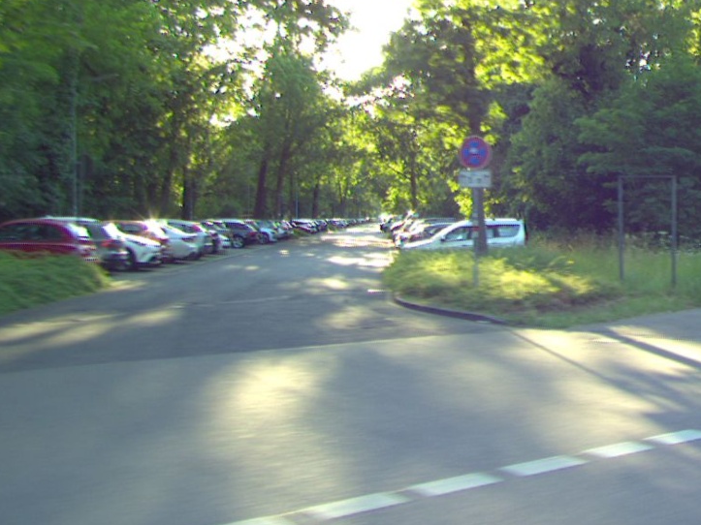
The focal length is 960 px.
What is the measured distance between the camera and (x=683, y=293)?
17.0 m

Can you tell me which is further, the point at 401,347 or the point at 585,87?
the point at 585,87

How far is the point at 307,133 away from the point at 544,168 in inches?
1527

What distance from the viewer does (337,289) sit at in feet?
76.7

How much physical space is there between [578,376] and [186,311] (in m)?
9.55

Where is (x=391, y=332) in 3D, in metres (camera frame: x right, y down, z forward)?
(0.62, 0.96, 13.81)

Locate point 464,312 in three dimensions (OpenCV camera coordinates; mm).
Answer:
(1998, 832, 16505)

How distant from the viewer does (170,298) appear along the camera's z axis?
20607mm

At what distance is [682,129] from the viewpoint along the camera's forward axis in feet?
106

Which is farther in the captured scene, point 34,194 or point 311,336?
point 34,194

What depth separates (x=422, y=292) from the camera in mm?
19345

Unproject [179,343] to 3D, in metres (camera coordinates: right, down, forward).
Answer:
(-2.10, 0.98, 12.85)

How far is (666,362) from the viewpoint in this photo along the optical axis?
1042 centimetres

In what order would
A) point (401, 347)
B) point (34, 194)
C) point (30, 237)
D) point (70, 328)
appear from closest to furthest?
1. point (401, 347)
2. point (70, 328)
3. point (30, 237)
4. point (34, 194)

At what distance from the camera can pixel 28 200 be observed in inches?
1565

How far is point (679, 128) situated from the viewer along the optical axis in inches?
1119

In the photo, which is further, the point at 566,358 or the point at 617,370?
the point at 566,358

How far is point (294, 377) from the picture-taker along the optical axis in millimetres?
9907

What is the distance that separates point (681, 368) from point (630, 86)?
71.4 ft

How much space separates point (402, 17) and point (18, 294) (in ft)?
36.7

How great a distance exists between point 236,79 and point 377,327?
5055 cm

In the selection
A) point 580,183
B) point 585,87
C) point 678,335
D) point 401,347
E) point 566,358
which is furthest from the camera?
point 585,87

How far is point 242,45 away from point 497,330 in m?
53.0
